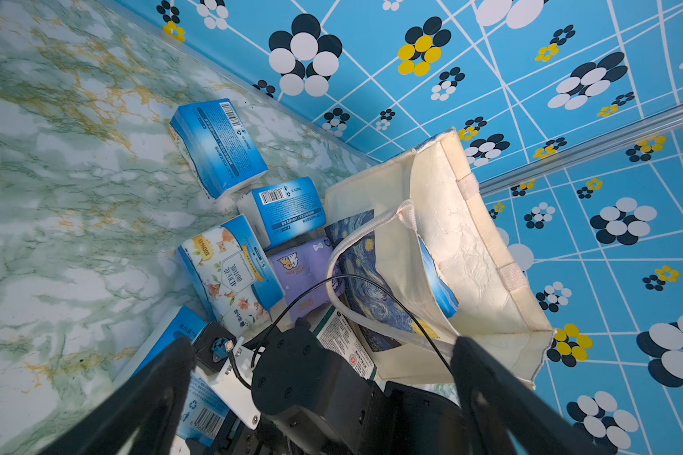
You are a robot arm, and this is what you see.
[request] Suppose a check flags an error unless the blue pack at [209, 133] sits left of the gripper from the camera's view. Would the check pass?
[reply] Yes
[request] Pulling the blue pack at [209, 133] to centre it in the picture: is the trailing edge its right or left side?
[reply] Left
